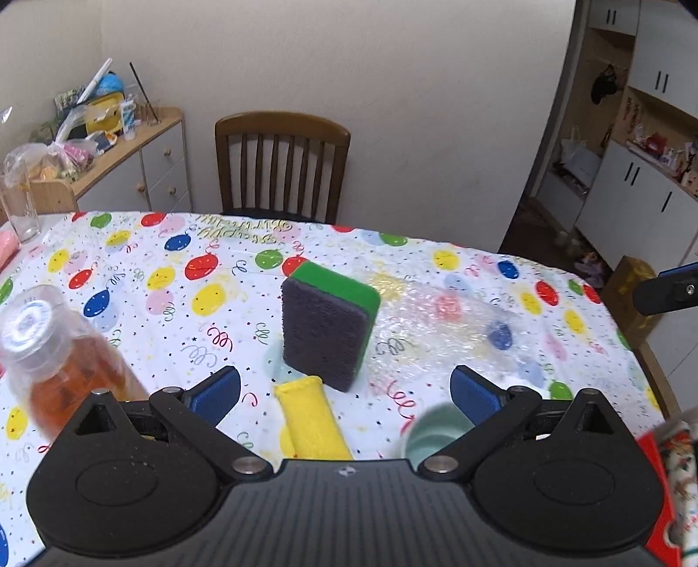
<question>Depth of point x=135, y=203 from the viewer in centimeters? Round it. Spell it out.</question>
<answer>Sixty-nine centimetres</answer>
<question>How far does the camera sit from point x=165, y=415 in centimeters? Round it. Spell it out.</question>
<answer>Seven centimetres</answer>
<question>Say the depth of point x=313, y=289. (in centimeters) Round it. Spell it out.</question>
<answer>Twenty-two centimetres</answer>
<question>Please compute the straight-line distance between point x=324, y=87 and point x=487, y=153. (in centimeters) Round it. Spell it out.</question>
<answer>Sixty centimetres</answer>
